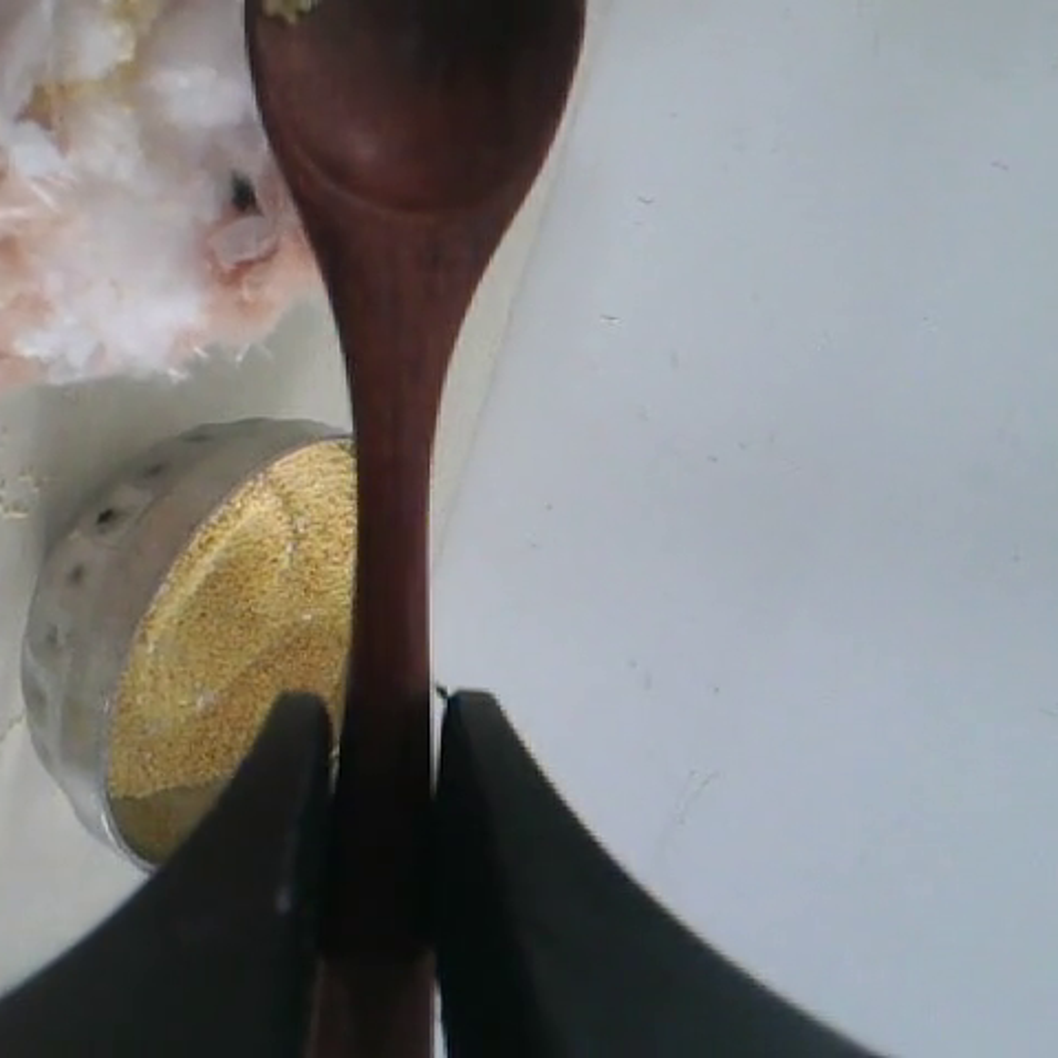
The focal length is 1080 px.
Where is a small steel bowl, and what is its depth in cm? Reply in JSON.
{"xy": [109, 567], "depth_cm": 27.3}
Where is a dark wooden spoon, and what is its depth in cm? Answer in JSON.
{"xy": [411, 111], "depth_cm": 11.1}
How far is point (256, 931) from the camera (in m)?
0.073
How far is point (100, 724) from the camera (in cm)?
26.8
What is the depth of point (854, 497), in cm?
44.3
